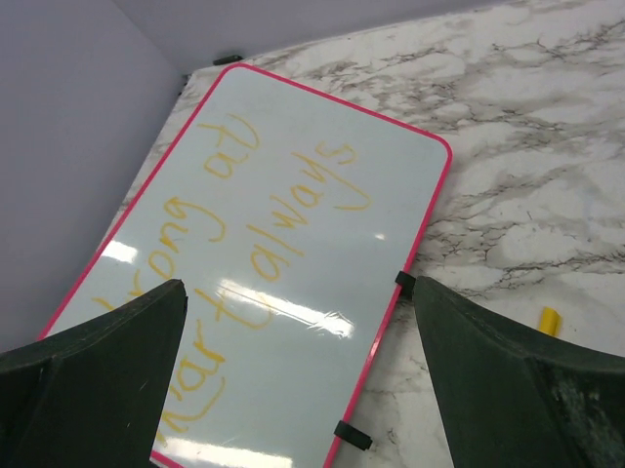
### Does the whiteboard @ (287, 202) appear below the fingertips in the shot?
No

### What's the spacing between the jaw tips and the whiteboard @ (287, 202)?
Roughly 10.7 in

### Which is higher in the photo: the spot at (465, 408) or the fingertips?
The fingertips

